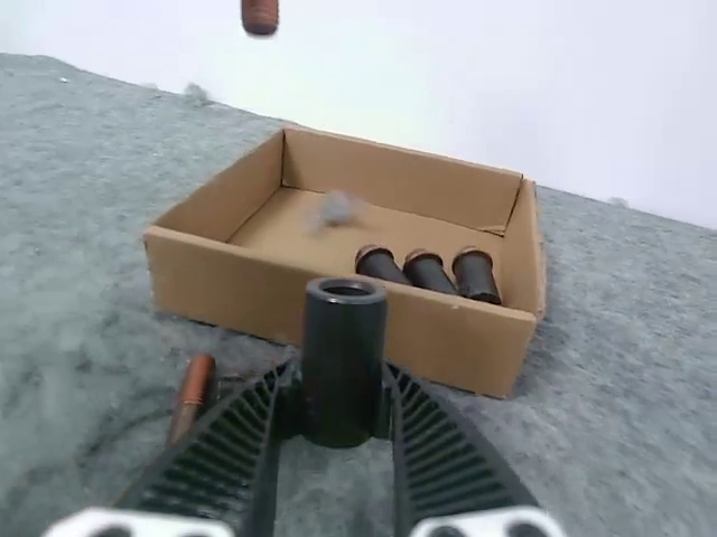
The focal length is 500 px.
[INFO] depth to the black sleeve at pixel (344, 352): 0.11 metres.
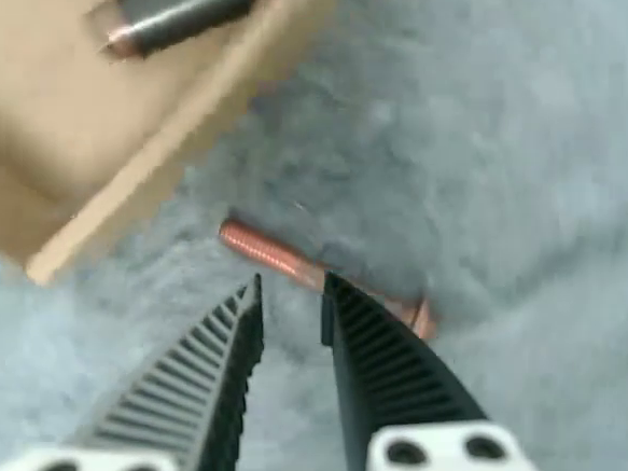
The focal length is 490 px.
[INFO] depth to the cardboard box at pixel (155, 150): 0.12 metres.
